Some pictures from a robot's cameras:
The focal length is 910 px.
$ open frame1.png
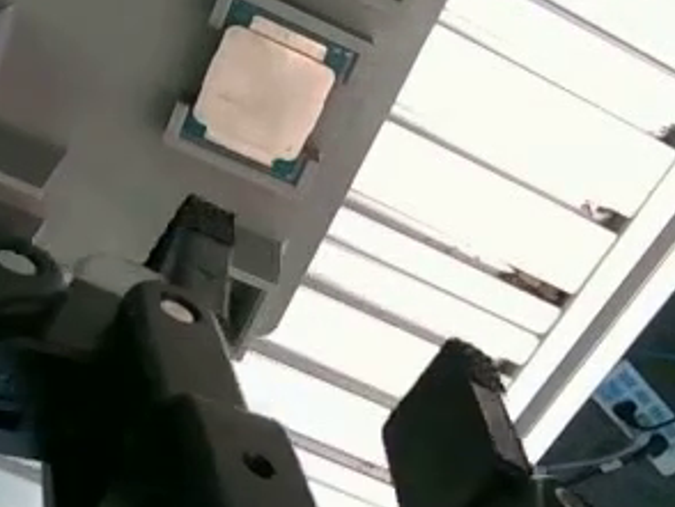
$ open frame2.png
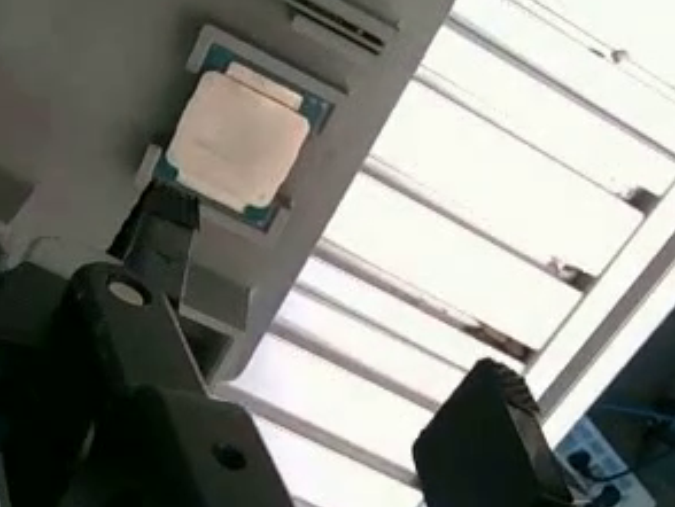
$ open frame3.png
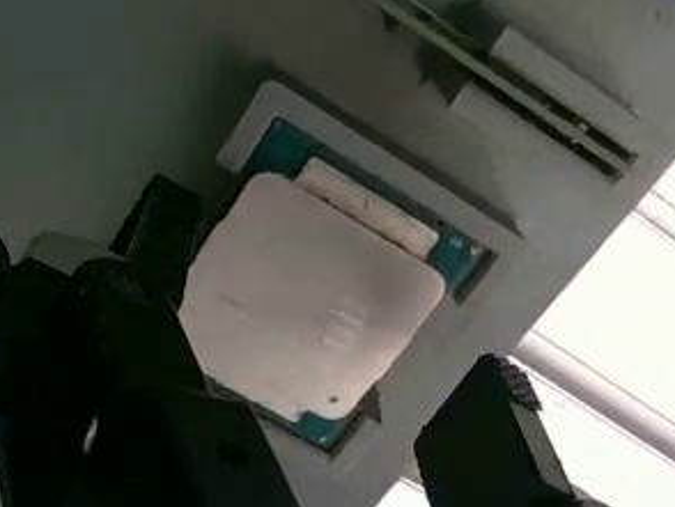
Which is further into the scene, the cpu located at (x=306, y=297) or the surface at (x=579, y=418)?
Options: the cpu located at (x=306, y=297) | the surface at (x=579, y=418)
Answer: the surface at (x=579, y=418)
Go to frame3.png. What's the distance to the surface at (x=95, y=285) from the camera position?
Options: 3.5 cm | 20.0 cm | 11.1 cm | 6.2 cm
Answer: 11.1 cm
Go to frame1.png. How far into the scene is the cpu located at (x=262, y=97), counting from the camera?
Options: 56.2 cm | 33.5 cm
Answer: 33.5 cm
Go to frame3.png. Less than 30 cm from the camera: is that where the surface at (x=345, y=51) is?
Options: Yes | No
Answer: Yes
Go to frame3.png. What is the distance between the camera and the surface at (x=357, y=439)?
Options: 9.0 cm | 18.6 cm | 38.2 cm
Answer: 18.6 cm
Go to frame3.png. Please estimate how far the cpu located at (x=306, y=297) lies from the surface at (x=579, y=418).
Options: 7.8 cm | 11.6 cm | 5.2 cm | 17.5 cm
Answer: 7.8 cm
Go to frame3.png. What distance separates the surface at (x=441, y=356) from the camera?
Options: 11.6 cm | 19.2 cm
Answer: 19.2 cm
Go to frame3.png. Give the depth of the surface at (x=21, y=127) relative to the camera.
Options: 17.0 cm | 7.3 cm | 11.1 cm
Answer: 17.0 cm
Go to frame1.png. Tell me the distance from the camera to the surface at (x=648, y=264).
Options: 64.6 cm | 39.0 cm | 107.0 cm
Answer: 39.0 cm
